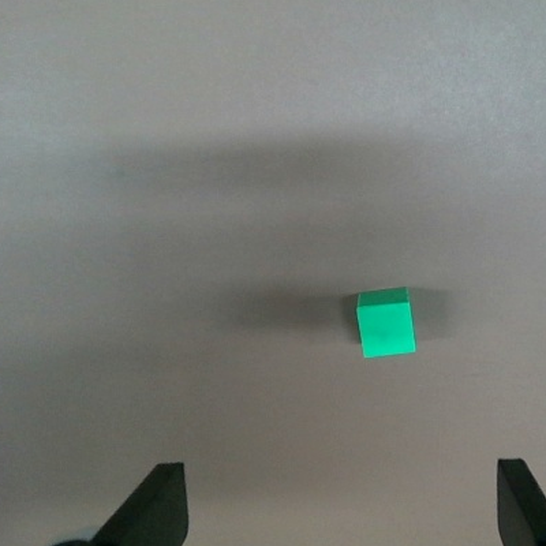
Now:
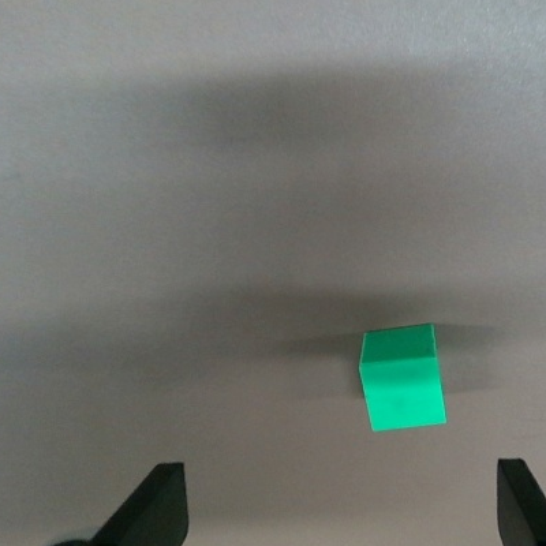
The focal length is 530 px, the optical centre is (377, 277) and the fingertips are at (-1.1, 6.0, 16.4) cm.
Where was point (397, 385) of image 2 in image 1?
[382, 321]
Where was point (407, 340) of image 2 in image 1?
[389, 294]
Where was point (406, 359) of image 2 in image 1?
[388, 304]
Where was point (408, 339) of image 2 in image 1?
[390, 294]
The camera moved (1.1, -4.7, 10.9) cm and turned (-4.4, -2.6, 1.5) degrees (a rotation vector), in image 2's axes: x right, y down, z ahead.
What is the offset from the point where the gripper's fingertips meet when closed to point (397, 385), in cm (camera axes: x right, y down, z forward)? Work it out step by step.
Match in image 1: (382, 321)
Lens distortion: small
Corrected for the turn = (382, 321) rotated by (4.4, 2.6, -1.5) degrees = (407, 280)
Parallax in y = 280 - 385 = -105 px
Pixels from centre = 280 - 277 = 3 px
Depth = (focal length · move down - pixels from centre · move ahead) / parallax = (530 · (-4.7) - 3 · 10.9) / (-105) = (-2491 - 32.7) / (-105) = -2523.7 / (-105) = 24.0 cm
Right of the camera = (x - centre x) · depth / focal length = (397 - 377) · 24.0 / 530 = 0.9 cm
Down from the camera = (y - centre y) · depth / focal length = (385 - 277) · 24.0 / 530 = 4.9 cm
From the fingertips = (right, down, depth) - fingertips = (0.9, 4.9, 24.0) - (-1.1, 6.0, 16.4) = (2.0, -1.1, 7.6) cm
If I closed now, would that point be between the fingertips? no
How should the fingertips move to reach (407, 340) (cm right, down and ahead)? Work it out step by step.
Match in image 1: (389, 294)
Lens distortion: small
Corrected for the turn = (389, 294) rotated by (4.4, 2.6, -1.5) degrees = (413, 253)
Parallax in y = 253 - 340 = -87 px
Pixels from centre = 253 - 277 = -24 px
Depth = (focal length · move down - pixels from centre · move ahead) / parallax = (530 · (-4.7) - (-24) · 10.9) / (-87) = (-2491 - (-261.6)) / (-87) = -2229.4 / (-87) = 25.6 cm
Right of the camera = (x - centre x) · depth / focal length = (407 - 377) · 25.6 / 530 = 1.4 cm
Down from the camera = (y - centre y) · depth / focal length = (340 - 277) · 25.6 / 530 = 3.0 cm
From the fingertips = (right, down, depth) - fingertips = (1.4, 3.0, 25.6) - (-1.1, 6.0, 16.4) = (2.5, -3.0, 9.2) cm
If I closed now, would that point be between the fingertips? no
